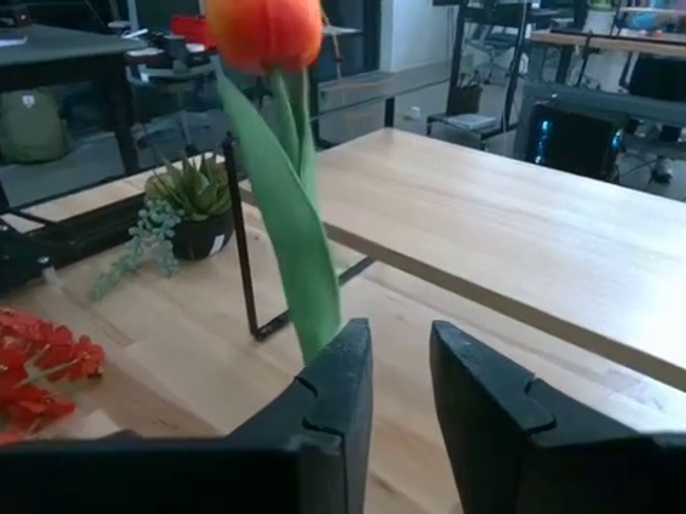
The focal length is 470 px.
To line up the gripper with the vase, which way, left or right, should the vase be moved in the camera's view?
Answer:
right
Suppose a grasp at the current spot misses the vase. Seen from the camera, which side of the empty grasp is the vase on, left or right?
Answer:
left
